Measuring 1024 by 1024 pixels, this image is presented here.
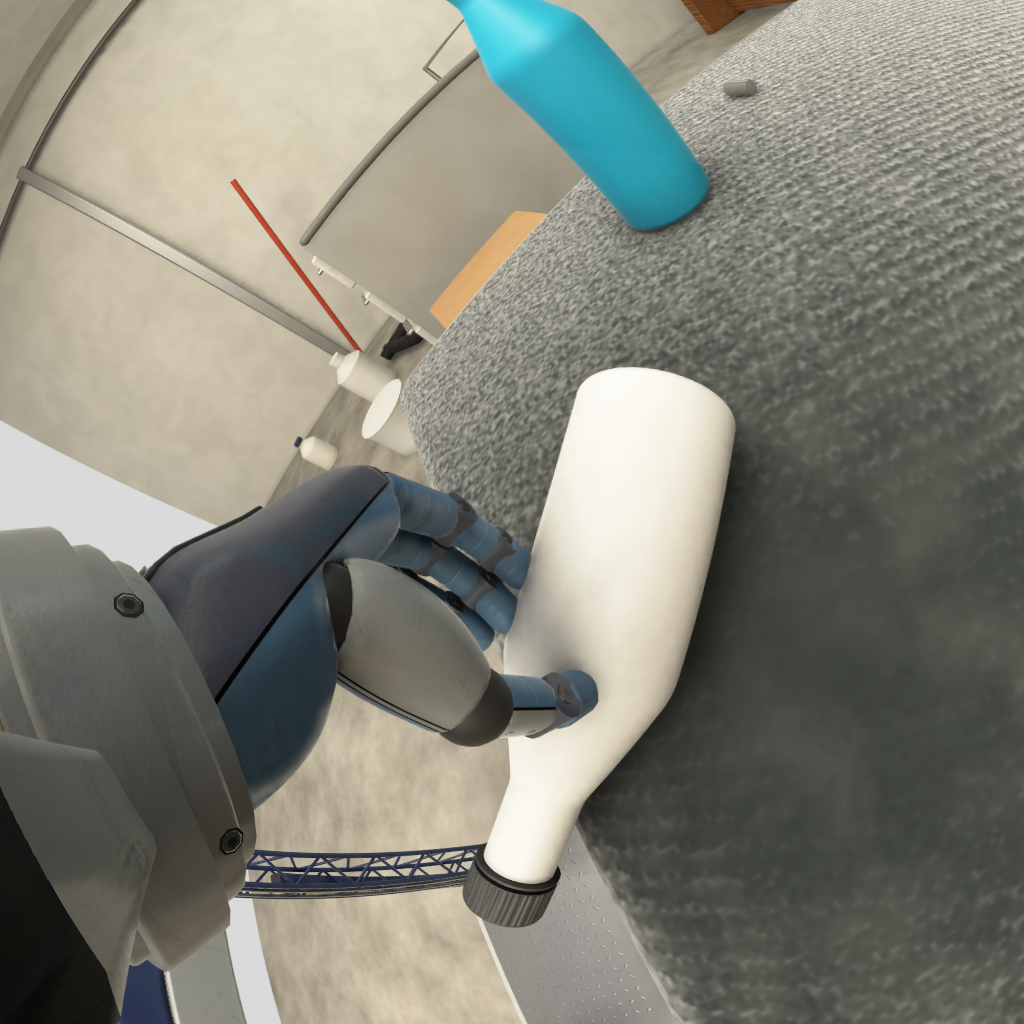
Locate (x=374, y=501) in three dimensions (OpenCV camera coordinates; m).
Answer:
(-0.032, -0.002, 0.104)

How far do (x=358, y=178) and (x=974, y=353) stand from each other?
70.16 inches

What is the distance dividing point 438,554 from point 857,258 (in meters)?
0.24

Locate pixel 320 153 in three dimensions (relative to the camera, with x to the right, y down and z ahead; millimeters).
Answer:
(-1528, -2860, 2720)

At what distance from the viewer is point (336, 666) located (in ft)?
0.23

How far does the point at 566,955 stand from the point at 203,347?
4536 millimetres

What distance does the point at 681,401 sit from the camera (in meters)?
0.14

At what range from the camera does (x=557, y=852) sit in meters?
0.14

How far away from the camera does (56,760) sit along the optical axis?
0.53 inches

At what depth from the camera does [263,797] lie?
0.06 m

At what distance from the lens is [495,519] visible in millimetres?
279

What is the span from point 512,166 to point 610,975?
238.2cm

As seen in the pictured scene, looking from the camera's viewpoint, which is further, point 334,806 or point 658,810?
point 334,806

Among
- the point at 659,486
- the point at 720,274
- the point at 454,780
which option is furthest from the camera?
the point at 454,780

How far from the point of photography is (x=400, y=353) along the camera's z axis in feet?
10.24

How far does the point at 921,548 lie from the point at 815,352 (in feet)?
0.32

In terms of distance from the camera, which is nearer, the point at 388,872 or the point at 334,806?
the point at 388,872

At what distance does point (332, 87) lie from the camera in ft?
7.82

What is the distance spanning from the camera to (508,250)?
1.27 m

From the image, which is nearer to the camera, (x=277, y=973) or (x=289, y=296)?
(x=277, y=973)

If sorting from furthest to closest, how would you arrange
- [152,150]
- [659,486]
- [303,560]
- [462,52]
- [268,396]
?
[268,396]
[462,52]
[152,150]
[659,486]
[303,560]

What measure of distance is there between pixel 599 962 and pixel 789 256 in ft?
3.54

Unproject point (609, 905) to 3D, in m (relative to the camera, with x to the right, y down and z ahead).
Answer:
(0.184, 0.743, 0.646)
